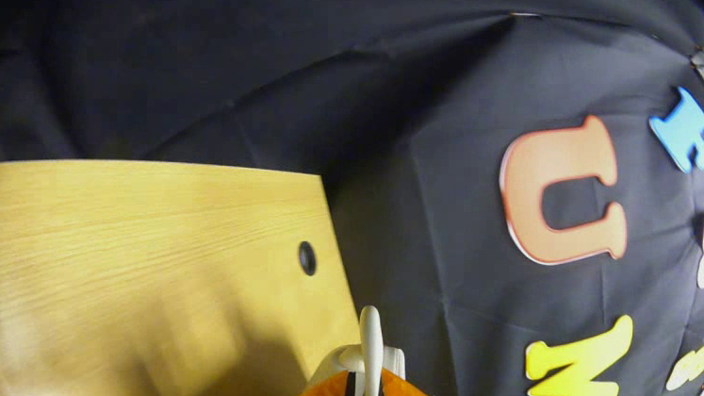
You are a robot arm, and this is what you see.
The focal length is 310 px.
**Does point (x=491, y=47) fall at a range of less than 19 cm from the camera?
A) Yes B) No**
B

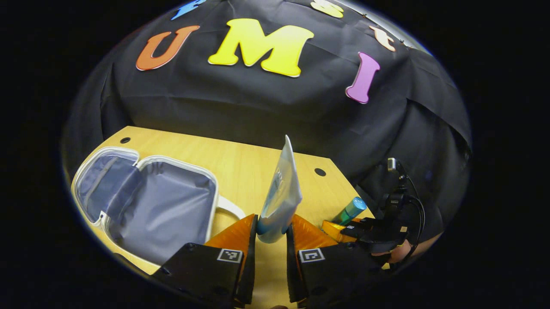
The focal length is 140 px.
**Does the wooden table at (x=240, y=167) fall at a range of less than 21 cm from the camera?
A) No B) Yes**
A

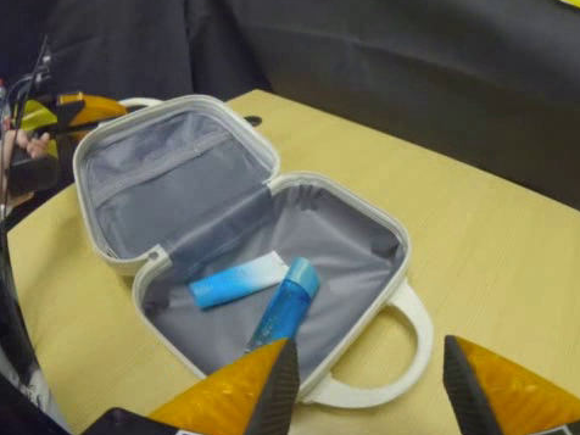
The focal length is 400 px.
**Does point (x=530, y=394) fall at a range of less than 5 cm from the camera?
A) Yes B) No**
B

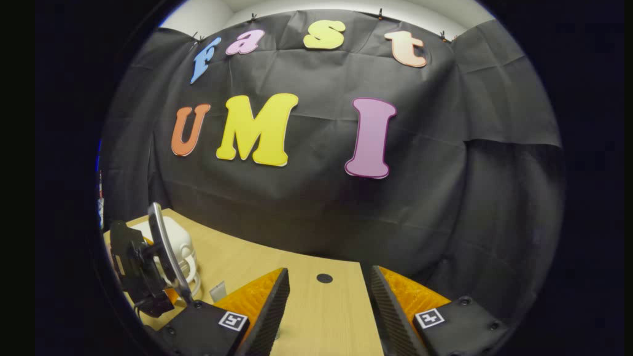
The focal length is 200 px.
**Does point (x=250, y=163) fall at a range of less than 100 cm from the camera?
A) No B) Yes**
B

